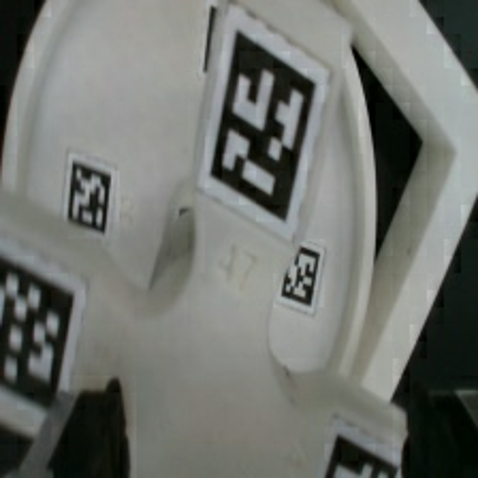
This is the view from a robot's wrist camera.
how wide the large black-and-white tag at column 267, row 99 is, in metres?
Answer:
A gripper closing on the large black-and-white tag at column 267, row 99 needs an opening of about 0.025 metres.
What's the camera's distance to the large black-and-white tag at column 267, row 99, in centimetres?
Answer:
The camera is separated from the large black-and-white tag at column 267, row 99 by 7.8 centimetres.
